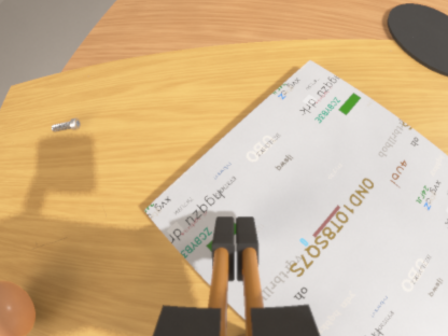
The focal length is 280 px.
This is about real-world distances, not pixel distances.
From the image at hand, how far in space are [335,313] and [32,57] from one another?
2504 millimetres

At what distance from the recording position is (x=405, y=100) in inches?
6.55

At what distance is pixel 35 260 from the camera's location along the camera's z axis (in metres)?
0.16

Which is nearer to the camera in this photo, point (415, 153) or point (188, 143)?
point (415, 153)

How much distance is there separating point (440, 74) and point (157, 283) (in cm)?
25.4

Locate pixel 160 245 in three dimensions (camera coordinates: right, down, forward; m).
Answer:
(-0.037, 0.044, 0.155)

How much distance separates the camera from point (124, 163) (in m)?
0.18

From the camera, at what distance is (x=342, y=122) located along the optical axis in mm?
153

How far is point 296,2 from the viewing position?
22.8cm

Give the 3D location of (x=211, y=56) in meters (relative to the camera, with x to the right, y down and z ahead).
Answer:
(-0.010, -0.087, 0.209)

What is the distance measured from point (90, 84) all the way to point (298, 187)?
193 millimetres

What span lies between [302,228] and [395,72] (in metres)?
0.14

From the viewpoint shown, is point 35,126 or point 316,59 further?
point 35,126

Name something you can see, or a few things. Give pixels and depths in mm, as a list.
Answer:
- ball (7, 310): 116 mm
- coaster (434, 40): 180 mm
- bolt (72, 125): 193 mm
- book (361, 238): 126 mm

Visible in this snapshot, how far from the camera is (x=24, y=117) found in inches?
8.73

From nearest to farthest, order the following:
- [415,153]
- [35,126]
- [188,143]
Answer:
[415,153], [188,143], [35,126]

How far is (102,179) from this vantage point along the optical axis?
17.9cm

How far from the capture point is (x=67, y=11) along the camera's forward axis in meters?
2.01
